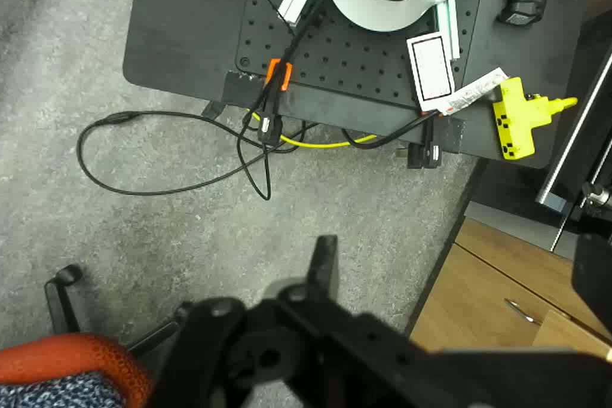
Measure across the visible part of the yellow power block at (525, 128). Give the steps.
Actual span ≈ 9.9 cm
Endpoints: (514, 159), (538, 94)
Apparent span = √((538 - 514)² + (159 - 94)²) = 69 px
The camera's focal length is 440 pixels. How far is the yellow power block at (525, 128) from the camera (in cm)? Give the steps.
Depth = focal length × actual span / apparent span = 440 × 9.9 / 69 = 63.1 cm
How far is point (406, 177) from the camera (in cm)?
139.0
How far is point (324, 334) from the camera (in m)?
0.094
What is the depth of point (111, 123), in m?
1.294
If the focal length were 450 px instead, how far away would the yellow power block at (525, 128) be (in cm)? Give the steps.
Depth = focal length × actual span / apparent span = 450 × 9.9 / 69 = 64.6 cm
